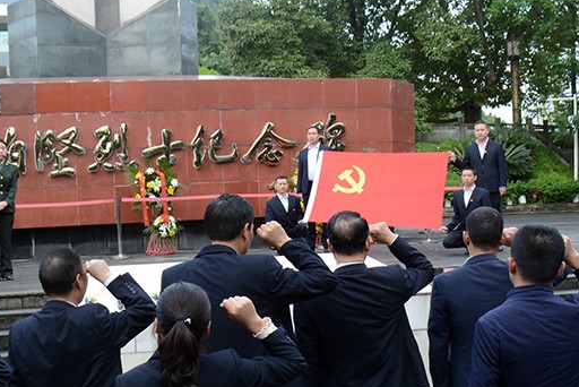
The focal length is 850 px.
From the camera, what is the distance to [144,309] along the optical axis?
3.38 m

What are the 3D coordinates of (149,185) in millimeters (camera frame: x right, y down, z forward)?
(-2036, -124, 12317)

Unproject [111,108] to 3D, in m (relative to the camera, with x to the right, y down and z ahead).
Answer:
(-2.67, -1.28, 12.65)

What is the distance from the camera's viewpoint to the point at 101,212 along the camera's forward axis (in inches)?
494

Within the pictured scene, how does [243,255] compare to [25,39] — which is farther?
[25,39]

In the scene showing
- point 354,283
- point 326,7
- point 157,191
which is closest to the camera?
point 354,283

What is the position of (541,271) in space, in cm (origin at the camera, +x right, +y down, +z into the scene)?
(89, 28, 312)

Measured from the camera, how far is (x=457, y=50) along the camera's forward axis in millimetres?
29630

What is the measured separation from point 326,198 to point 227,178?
5679 mm

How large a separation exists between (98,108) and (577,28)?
20663mm

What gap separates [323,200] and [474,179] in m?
2.76

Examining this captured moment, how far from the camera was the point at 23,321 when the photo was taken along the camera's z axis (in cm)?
336

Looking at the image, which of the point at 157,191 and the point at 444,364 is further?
the point at 157,191

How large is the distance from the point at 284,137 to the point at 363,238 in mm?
9710

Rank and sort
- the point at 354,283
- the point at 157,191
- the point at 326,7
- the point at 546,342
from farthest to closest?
the point at 326,7 > the point at 157,191 > the point at 354,283 > the point at 546,342

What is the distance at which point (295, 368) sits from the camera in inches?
114

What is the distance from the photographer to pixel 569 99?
28.8 metres

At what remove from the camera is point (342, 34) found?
29845mm

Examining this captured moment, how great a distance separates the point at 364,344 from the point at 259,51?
79.7 ft

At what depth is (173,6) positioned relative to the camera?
14.6 metres

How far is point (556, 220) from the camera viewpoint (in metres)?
21.1

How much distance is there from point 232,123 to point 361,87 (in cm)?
219

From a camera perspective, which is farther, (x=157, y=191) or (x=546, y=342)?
(x=157, y=191)
